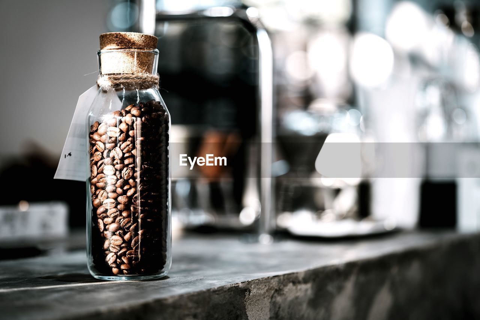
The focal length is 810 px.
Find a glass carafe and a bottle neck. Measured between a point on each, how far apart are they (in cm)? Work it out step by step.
Glass carafe: pixel (129, 173), depth ≈ 70.0 cm
Bottle neck: pixel (128, 61), depth ≈ 72.9 cm
Offset in the image plane ≈ 10.0 cm
Depth offset = 72.9 − 70.0 = 2.9 cm
Distance = √(offset in the image plane² + depth offset²) = √(10.0² + 2.9²) = 10.4 cm
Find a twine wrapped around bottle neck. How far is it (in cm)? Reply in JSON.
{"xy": [128, 80], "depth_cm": 73.2}
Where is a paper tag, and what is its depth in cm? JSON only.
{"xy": [77, 142], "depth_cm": 75.9}
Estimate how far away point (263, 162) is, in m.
1.12
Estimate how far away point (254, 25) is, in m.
1.13
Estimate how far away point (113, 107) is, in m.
0.72
